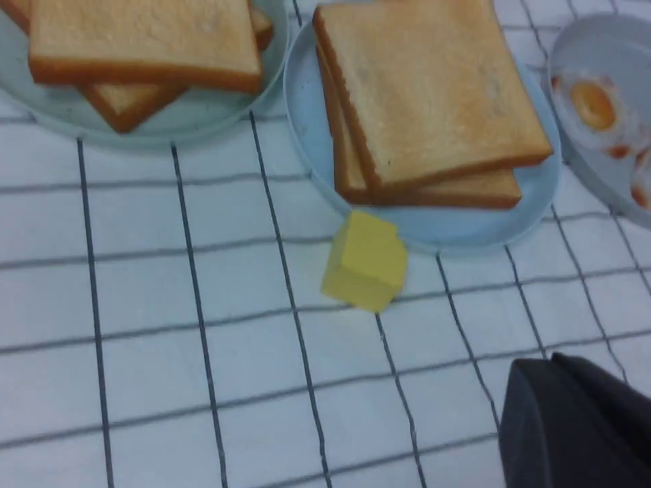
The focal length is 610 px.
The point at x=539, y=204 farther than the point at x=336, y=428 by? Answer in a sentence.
Seen from the camera, the point at x=539, y=204 lies further off than the point at x=336, y=428 by about 0.088 metres.

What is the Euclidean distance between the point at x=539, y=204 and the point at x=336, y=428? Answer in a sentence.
In the real scene, the point at x=539, y=204 and the point at x=336, y=428 are separated by 0.194 metres, point to point.

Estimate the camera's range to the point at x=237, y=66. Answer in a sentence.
From the look of it, the point at x=237, y=66 is 0.324 metres from the camera.

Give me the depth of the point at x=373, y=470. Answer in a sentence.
The camera is separated from the point at x=373, y=470 by 0.296 metres.

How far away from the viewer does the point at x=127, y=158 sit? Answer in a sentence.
The camera is separated from the point at x=127, y=158 by 0.324 metres.

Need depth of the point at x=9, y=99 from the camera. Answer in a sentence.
The depth of the point at x=9, y=99 is 0.303 metres.

